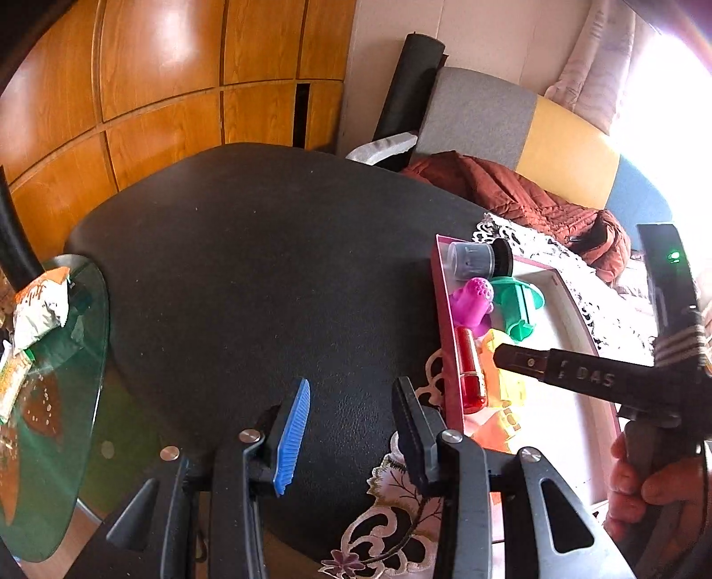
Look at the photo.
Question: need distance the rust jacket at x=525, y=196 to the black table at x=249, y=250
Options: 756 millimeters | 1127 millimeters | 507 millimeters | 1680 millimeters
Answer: 756 millimeters

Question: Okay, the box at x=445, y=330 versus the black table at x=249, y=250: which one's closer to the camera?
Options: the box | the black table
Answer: the box

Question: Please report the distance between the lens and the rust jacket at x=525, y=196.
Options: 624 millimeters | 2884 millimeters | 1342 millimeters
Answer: 624 millimeters

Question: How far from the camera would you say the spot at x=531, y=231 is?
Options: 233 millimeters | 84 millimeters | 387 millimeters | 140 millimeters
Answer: 387 millimeters

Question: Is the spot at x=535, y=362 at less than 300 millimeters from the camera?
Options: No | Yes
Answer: Yes

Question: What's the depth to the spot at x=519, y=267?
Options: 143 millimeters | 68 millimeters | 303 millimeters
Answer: 303 millimeters

